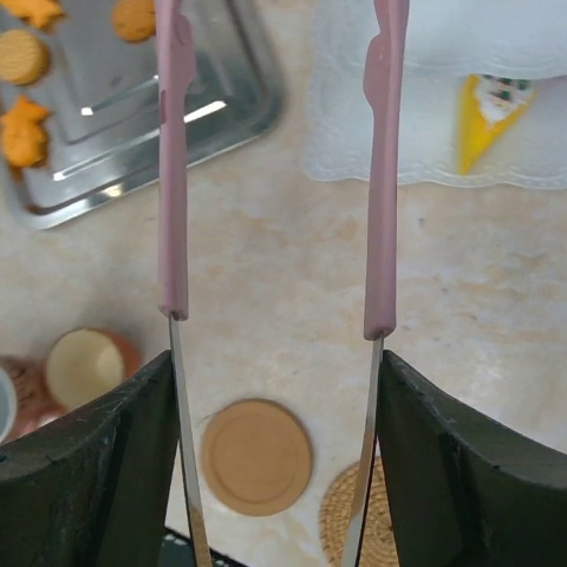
In a left-right mirrored copy of this photo, which side shows the tray seen at (x=96, y=89), left or right?
[1] left
[2] right
=> [2]
If the orange pastry seen at (x=23, y=138) were knocked straight sideways toward the farther of the photo's left and right edges, which edge would it head for, left or right?
[1] left
[2] right
=> [2]
